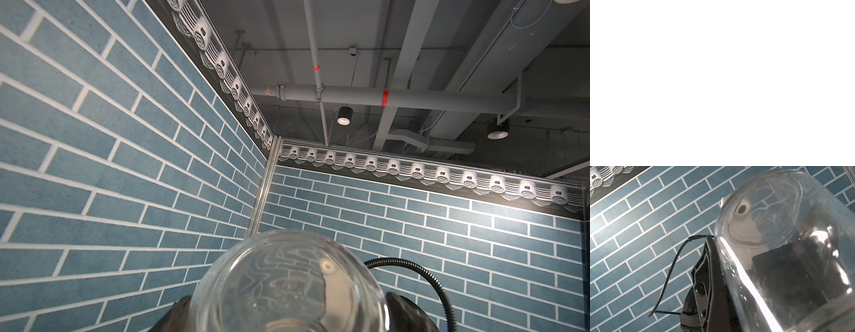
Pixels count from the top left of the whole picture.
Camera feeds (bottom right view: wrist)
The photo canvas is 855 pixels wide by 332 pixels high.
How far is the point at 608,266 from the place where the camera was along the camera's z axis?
767 millimetres

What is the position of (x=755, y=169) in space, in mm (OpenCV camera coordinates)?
(108, -239, 664)

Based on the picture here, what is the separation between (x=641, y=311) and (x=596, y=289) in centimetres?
17.4

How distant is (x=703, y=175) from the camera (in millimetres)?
683

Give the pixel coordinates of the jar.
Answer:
(819, 282)

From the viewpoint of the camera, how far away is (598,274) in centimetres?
77.6

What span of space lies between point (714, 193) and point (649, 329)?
1.557ft

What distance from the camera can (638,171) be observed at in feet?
2.340

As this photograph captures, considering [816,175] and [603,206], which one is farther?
[603,206]

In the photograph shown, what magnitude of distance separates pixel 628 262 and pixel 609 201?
20.3cm

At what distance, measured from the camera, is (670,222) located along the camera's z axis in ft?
2.346

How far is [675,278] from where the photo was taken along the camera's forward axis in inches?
29.10

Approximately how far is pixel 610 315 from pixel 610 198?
36.8cm

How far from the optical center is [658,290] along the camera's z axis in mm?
748

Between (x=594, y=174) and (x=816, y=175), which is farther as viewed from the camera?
(x=594, y=174)

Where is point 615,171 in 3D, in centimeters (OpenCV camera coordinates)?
(-36.3, -24.9, 72.1)

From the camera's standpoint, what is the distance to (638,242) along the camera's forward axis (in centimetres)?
74.0
